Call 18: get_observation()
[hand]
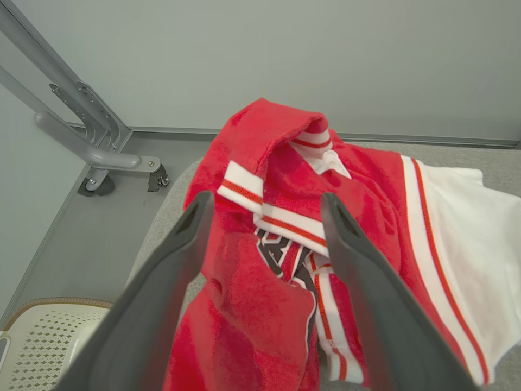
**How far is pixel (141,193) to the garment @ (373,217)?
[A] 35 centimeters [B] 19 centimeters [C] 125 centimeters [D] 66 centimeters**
D

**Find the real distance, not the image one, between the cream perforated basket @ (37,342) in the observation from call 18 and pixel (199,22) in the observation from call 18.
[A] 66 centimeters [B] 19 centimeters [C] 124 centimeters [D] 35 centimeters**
A

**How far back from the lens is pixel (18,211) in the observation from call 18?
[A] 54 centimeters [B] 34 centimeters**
A

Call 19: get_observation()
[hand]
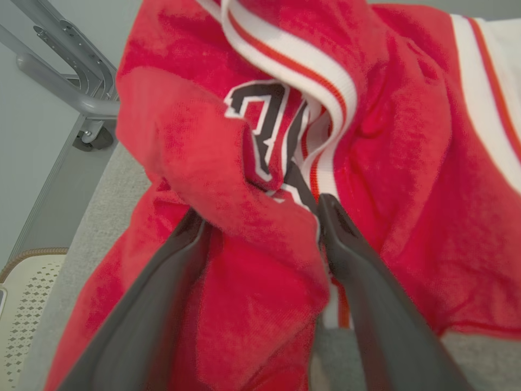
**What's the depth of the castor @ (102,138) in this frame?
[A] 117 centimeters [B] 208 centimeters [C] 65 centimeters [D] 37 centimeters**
C

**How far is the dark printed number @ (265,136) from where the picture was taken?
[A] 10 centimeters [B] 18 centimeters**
A

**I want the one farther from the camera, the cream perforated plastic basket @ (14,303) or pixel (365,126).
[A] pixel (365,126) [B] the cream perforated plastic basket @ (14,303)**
B

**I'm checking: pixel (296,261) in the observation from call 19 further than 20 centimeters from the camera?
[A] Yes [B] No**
B

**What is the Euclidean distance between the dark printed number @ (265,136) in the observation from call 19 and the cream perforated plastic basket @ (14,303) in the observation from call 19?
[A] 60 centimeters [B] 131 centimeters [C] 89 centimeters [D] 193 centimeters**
A

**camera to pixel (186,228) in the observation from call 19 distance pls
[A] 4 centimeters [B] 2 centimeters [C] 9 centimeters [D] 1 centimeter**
C

